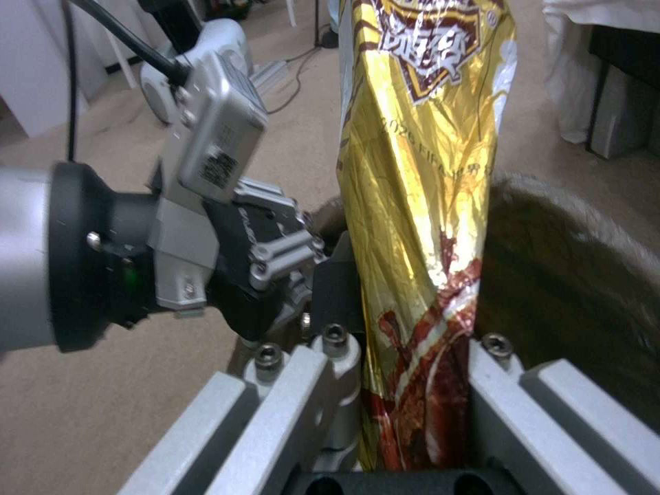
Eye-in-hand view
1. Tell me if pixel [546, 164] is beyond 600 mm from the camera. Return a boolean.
True
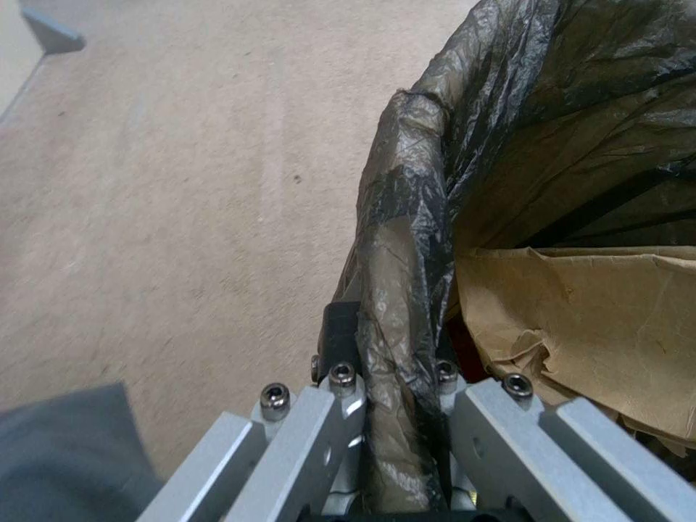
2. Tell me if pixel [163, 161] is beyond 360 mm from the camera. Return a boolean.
True
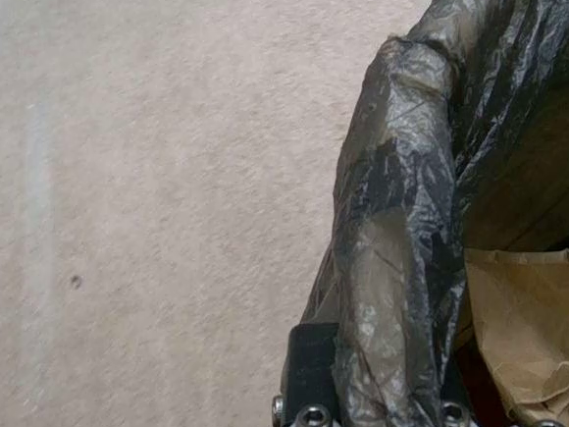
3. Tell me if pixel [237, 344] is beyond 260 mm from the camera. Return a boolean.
True
